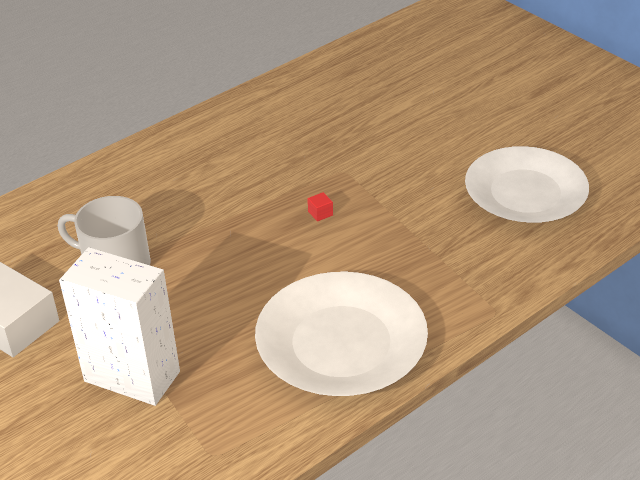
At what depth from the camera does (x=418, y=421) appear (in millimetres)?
2099

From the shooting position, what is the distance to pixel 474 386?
2.159m

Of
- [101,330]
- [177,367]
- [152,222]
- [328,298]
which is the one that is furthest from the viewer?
[152,222]

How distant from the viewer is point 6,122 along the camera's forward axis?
2865 mm

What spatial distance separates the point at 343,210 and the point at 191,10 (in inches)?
71.21

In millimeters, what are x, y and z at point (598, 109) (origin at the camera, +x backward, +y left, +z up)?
(-1788, -442, 207)

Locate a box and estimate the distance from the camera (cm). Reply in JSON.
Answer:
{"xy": [121, 324], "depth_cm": 127.3}

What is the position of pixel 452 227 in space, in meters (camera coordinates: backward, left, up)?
(-1.582, -0.186, 0.018)

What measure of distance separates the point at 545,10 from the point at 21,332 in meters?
1.095

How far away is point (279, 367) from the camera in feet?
4.488

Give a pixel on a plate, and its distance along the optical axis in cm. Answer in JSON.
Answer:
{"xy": [527, 184], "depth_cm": 164.4}

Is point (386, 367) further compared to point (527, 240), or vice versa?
point (527, 240)

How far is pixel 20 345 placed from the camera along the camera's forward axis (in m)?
1.419

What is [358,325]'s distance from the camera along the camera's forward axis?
1.437 metres

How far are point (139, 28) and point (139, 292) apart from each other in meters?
2.079

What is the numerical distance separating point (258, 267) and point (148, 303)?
0.290m

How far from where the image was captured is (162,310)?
1.302 metres

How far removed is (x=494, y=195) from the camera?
64.05 inches

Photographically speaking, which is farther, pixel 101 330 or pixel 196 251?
pixel 196 251
